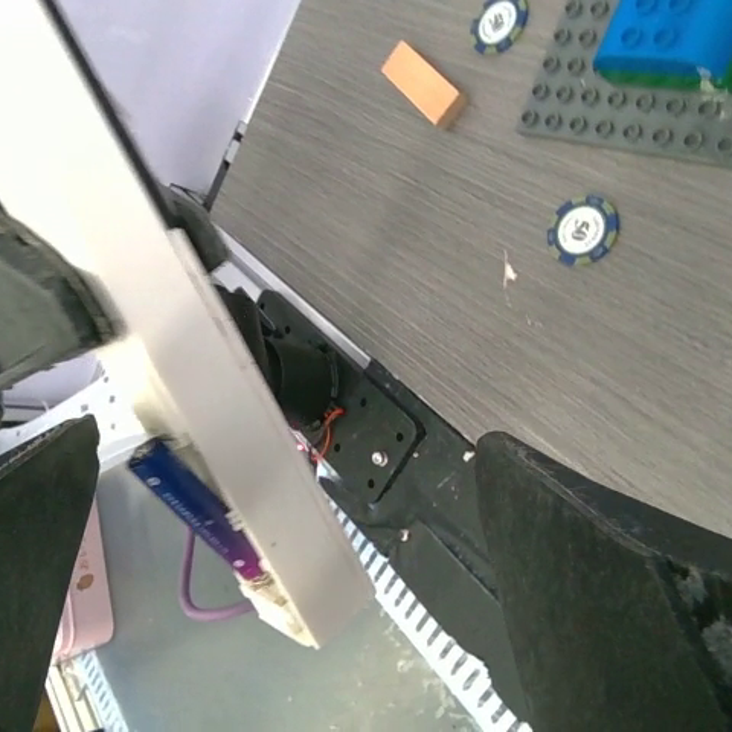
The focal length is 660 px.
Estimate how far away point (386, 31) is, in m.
0.50
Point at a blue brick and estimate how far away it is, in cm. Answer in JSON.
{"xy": [671, 37], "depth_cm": 30.2}
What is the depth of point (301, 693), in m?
0.49
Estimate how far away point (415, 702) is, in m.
0.42
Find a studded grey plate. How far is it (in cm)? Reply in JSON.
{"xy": [685, 125], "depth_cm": 33.1}
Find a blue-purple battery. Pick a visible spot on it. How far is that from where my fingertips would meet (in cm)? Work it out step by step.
Where the fingertips would meet: pixel (282, 442), depth: about 14.9 cm
Blue-purple battery: pixel (160, 468), depth: about 15.0 cm
Ahead = object depth - fingertip depth = 15.0 - 14.9 = 0.1 cm
Right of the fingertips: about -2.8 cm
Down from the fingertips: about 0.6 cm
Total distance = sqrt(ahead^2 + right^2 + down^2) = sqrt(0.1^2 + (-2.8)^2 + 0.6^2) = 2.9 cm
